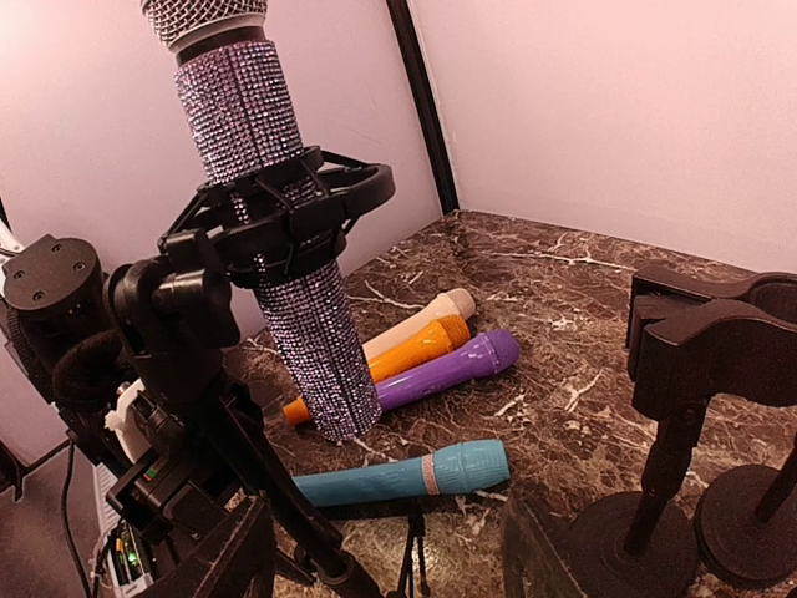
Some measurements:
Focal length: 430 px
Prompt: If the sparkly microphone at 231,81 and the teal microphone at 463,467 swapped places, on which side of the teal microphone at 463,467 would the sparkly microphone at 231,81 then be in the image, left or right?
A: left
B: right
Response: B: right

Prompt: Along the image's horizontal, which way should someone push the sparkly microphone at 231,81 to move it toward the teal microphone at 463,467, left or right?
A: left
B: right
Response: B: right

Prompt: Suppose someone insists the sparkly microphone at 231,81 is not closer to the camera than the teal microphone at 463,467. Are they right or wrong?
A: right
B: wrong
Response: B: wrong

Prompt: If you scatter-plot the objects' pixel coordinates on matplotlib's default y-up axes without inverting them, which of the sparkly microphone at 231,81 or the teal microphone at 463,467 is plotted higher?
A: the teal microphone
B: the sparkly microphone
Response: A: the teal microphone

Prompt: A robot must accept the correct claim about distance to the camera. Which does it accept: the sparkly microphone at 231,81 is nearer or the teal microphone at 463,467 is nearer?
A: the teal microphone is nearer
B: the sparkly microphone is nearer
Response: B: the sparkly microphone is nearer

